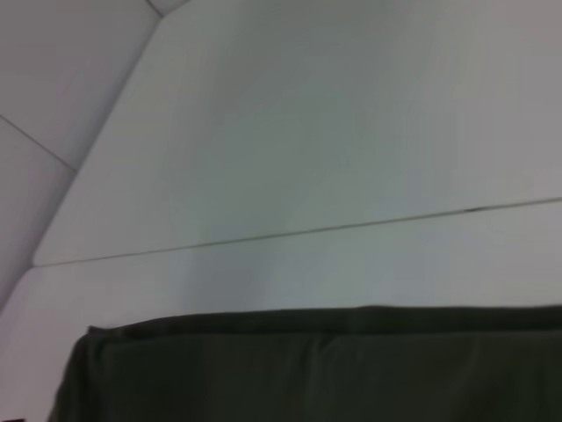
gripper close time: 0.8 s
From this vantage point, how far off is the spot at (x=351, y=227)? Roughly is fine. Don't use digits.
Four hundred fifty-eight millimetres.
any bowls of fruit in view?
No, there's no bowl of fruit in view.
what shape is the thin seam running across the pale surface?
It's a nearly straight line with a slight tilt.
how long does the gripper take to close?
The gripper takes 0.8 s to close.
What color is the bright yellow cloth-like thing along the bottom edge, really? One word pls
Black
